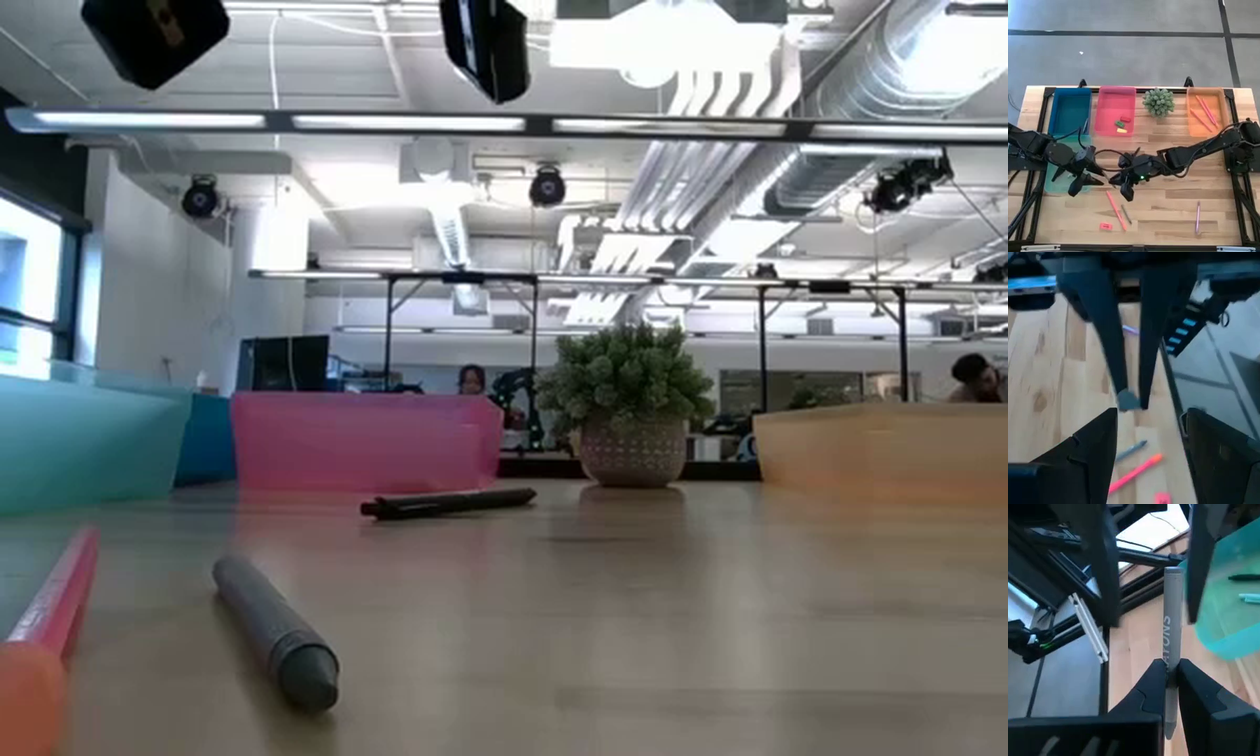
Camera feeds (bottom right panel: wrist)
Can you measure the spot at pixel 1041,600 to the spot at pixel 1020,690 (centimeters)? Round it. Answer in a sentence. Measured point to point, the spot at pixel 1041,600 and the spot at pixel 1020,690 are 105 cm apart.
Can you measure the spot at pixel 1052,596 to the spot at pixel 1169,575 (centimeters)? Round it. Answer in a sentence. Measured point to point, the spot at pixel 1052,596 and the spot at pixel 1169,575 are 287 cm apart.
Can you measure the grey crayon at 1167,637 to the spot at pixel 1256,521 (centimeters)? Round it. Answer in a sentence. Measured point to point, the grey crayon at 1167,637 and the spot at pixel 1256,521 are 37 cm apart.
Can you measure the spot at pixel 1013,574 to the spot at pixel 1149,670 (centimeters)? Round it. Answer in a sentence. Measured point to point, the spot at pixel 1013,574 and the spot at pixel 1149,670 are 273 cm apart.
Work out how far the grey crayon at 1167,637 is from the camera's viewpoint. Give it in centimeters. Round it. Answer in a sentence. The grey crayon at 1167,637 appears at a camera distance of 10 cm.
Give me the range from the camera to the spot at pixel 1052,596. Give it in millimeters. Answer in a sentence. The spot at pixel 1052,596 is at a depth of 2766 mm.
